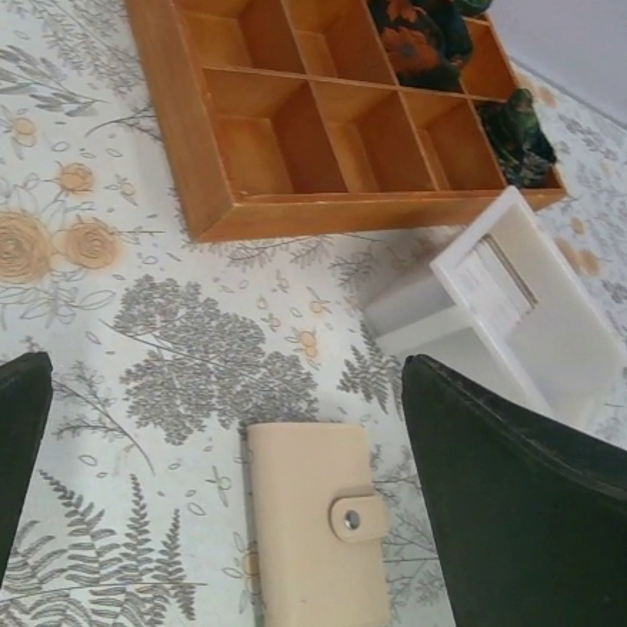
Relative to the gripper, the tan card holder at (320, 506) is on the right.
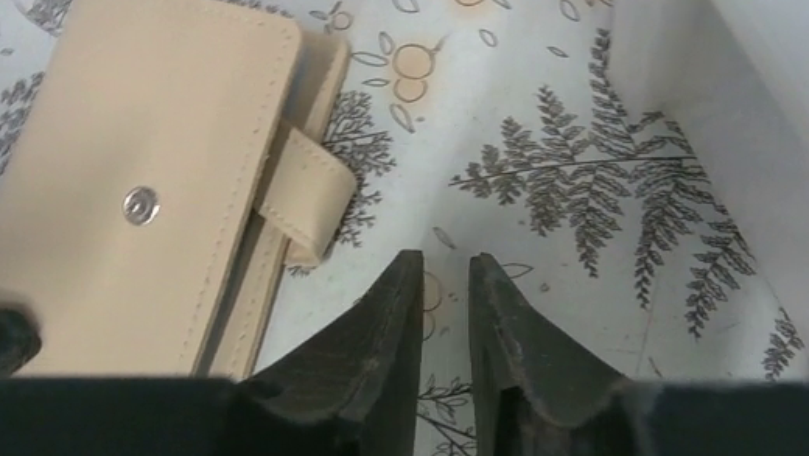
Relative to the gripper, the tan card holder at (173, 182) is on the left.
